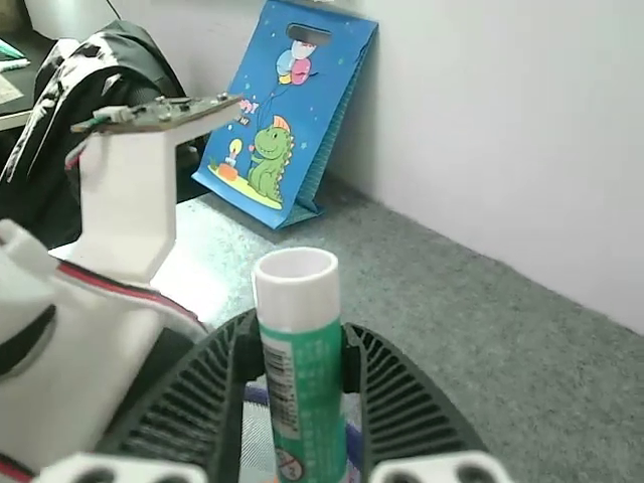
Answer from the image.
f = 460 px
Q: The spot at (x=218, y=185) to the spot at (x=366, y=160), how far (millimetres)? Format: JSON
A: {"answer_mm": 196}
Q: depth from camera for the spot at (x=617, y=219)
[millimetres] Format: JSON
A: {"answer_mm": 385}
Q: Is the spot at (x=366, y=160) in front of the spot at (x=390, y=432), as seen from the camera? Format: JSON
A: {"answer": false}
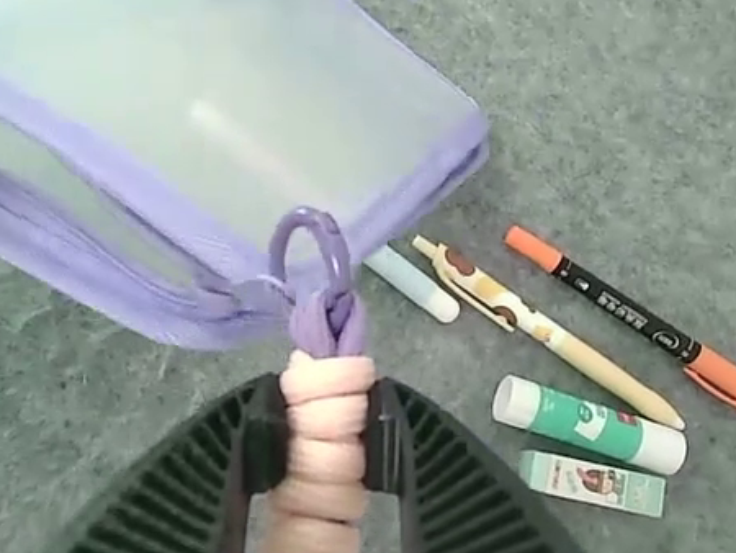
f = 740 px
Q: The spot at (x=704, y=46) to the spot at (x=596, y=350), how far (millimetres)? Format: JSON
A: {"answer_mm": 168}
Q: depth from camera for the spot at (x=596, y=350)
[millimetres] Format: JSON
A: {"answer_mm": 338}
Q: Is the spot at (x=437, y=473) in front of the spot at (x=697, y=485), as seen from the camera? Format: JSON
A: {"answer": true}
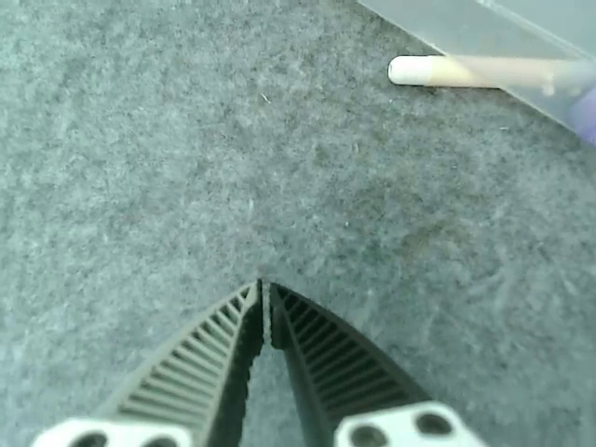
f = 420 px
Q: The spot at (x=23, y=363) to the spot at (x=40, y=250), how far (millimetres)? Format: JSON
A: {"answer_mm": 42}
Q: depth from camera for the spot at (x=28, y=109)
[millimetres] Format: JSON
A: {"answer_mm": 169}
